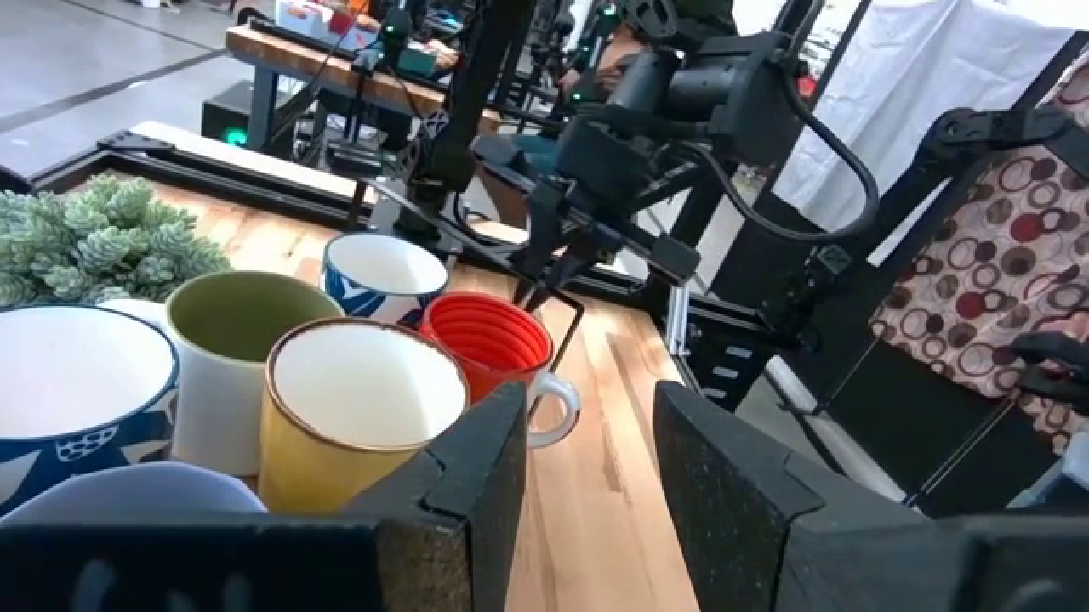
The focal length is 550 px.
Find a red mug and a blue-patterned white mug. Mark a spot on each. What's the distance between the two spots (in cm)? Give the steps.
Red mug: at (497, 340), depth ≈ 38.1 cm
Blue-patterned white mug: at (383, 277), depth ≈ 37.4 cm
Difference across the image ≈ 8.8 cm
Depth difference = 38.1 - 37.4 = 0.7 cm
Distance = √(difference across the image² + depth difference²) = √(8.8² + 0.7²) = 8.8 cm
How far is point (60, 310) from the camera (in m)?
0.24
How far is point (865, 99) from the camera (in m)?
2.37
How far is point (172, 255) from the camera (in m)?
0.36
